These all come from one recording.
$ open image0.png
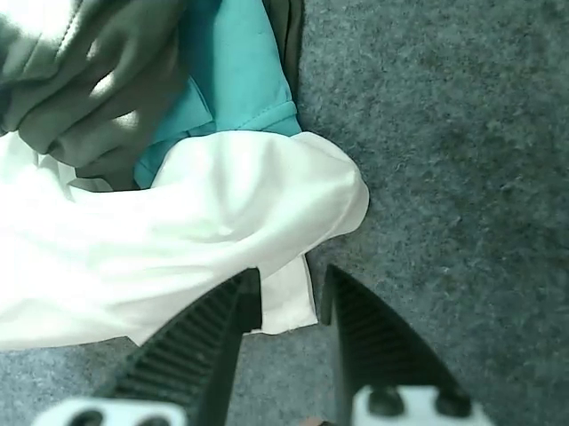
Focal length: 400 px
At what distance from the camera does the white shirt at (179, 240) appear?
about 7.1 inches
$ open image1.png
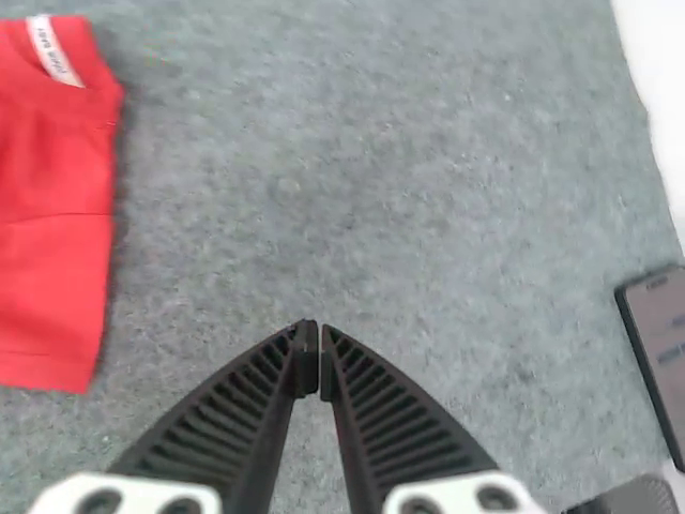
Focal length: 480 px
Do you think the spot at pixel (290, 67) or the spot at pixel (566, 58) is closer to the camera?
the spot at pixel (290, 67)
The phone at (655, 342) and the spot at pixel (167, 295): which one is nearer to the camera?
the spot at pixel (167, 295)
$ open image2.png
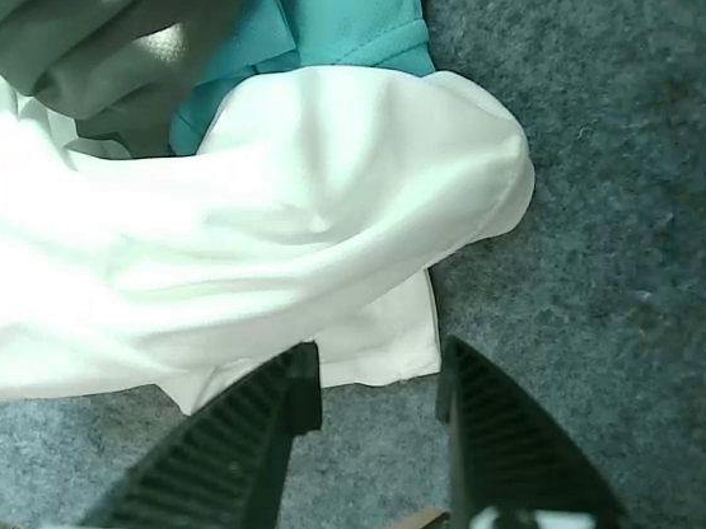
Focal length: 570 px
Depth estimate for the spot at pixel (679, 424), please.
about 9.5 inches
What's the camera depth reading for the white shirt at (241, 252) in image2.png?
about 6.4 inches
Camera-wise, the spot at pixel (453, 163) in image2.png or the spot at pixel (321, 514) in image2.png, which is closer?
the spot at pixel (453, 163) in image2.png
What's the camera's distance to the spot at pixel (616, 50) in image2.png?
about 8.5 inches
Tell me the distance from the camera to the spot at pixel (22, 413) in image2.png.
about 10.3 inches
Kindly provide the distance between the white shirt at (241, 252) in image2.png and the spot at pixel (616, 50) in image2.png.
about 6.3 inches
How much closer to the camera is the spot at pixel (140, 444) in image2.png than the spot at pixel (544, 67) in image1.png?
6.0 inches
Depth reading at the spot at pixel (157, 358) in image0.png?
about 3.5 inches
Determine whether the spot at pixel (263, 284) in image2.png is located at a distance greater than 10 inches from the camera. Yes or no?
no
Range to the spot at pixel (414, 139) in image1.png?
about 14.3 inches
